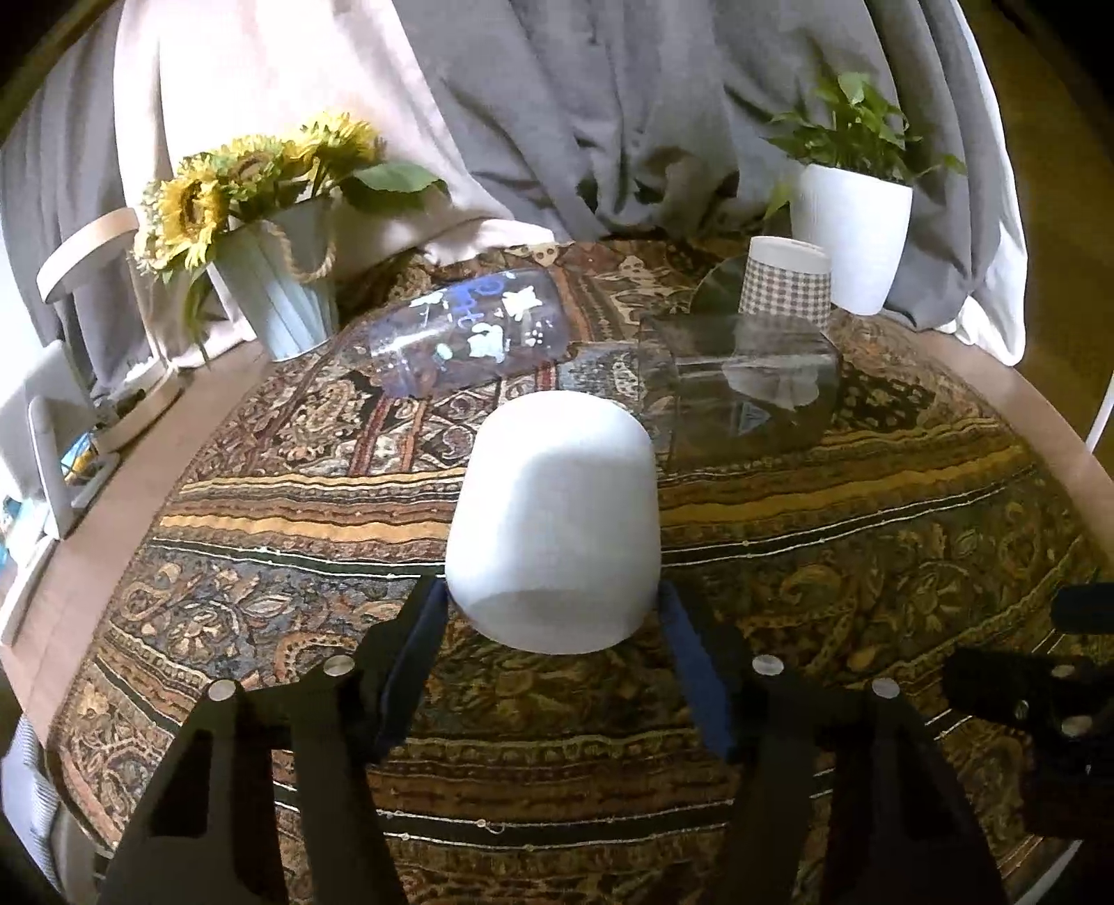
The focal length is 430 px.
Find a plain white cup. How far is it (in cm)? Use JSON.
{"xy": [553, 519], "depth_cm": 10.7}
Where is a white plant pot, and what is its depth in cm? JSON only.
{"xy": [852, 237], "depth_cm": 28.4}
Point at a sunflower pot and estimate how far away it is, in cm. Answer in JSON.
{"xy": [278, 286], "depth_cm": 34.1}
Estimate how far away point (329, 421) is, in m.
0.274
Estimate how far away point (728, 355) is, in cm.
16.2
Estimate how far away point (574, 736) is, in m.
0.115
